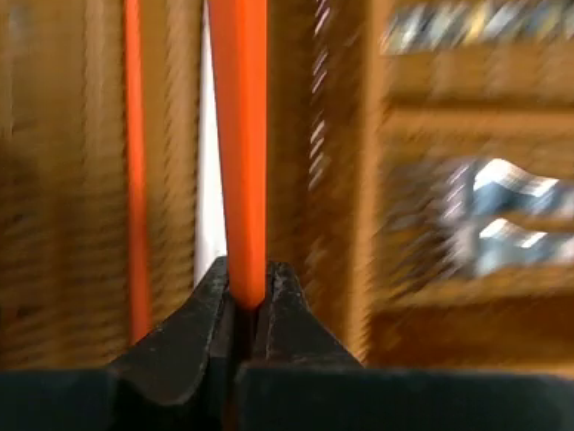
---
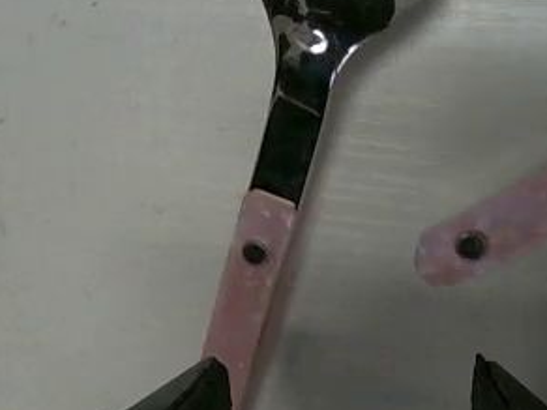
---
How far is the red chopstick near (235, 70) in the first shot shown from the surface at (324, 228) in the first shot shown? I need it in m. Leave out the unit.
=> 0.114
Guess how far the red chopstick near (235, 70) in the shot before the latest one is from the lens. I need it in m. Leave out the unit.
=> 0.078
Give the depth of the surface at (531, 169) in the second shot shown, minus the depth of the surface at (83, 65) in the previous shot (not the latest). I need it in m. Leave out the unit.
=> -0.034
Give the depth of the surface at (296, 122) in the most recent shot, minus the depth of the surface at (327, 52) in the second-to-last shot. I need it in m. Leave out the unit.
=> -0.027
